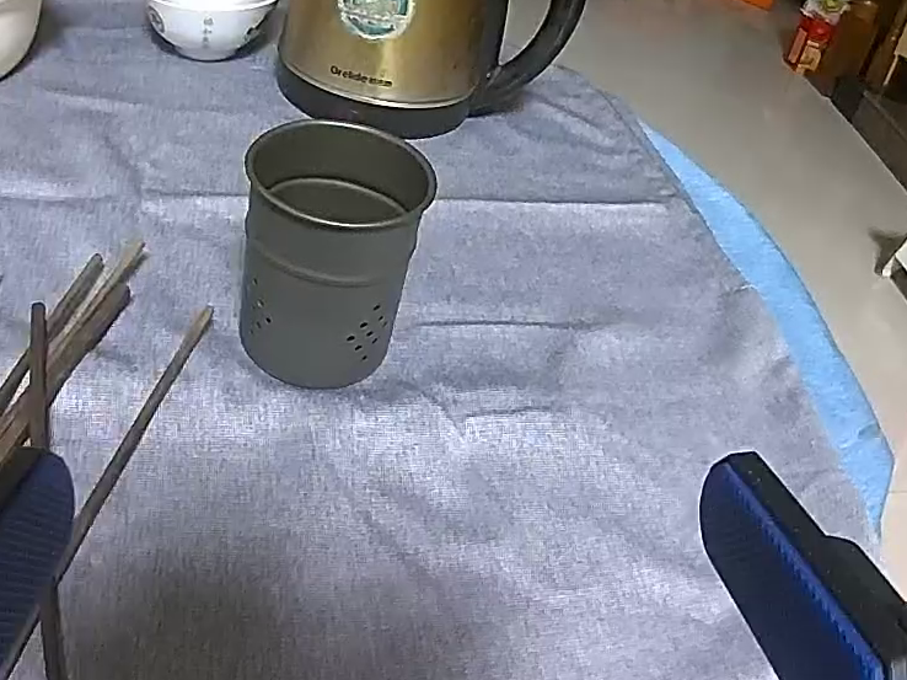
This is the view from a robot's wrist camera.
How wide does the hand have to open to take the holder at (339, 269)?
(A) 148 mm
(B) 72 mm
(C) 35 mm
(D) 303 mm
B

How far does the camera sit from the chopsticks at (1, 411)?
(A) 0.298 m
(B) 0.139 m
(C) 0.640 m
A

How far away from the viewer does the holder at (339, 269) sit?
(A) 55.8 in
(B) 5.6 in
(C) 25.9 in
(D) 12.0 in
D

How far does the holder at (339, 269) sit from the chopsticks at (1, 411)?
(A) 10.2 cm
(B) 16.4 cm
B

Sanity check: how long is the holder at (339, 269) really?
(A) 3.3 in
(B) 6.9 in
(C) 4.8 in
C

